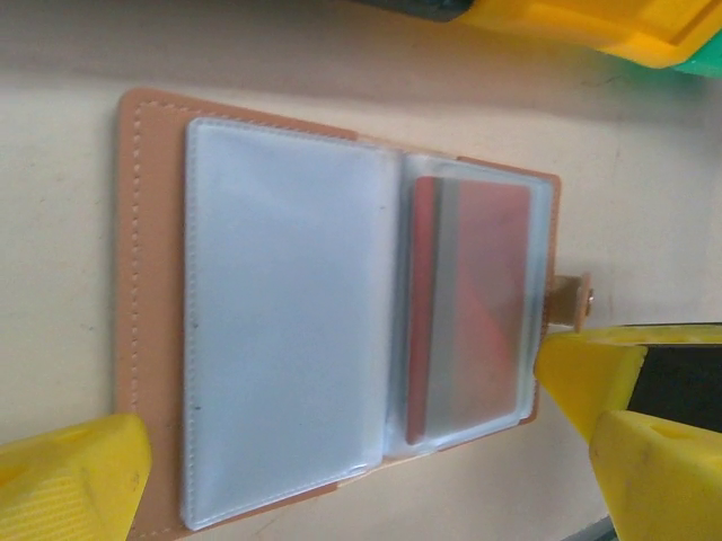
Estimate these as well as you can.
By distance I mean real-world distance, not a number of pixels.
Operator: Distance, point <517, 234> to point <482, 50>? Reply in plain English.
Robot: 6.6 centimetres or so.
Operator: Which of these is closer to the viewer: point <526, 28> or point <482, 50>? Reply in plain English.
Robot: Pretty sure it's point <526, 28>.
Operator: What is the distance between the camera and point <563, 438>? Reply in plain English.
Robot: I'd estimate 21.1 centimetres.
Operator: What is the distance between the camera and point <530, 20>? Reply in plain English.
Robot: Point <530, 20> sits about 11.6 centimetres away.
